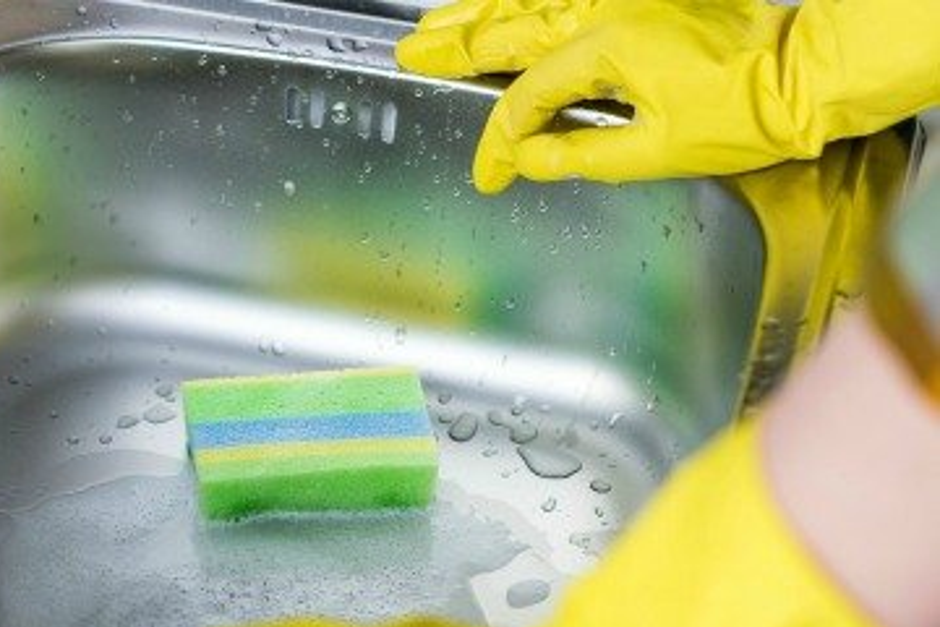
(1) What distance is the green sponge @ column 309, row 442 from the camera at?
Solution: The depth is 1.36 m.
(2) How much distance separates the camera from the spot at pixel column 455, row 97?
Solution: 1.39 m.
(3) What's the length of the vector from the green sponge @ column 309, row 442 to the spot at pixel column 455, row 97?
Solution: Around 0.15 m.
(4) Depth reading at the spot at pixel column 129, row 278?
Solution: Somewhere near 1.44 m.
